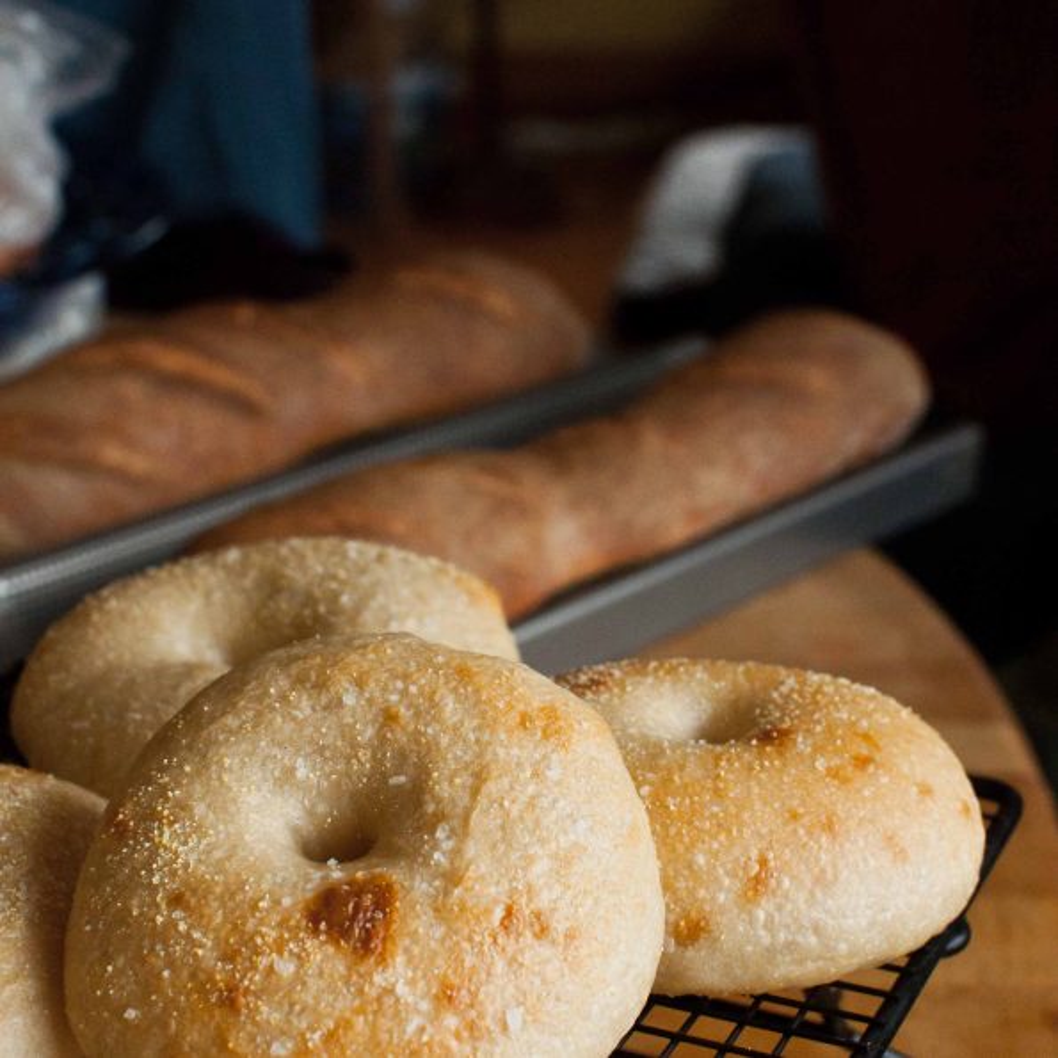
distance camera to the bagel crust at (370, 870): 15.9 inches
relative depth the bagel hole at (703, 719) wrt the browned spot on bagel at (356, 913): 3.3 inches
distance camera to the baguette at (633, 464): 29.1 inches
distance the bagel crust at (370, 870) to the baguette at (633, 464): 13.7 inches
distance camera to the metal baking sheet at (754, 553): 27.5 inches
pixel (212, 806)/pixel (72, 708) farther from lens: Pixel (72, 708)
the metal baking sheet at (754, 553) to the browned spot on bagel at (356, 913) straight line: 12.7 inches
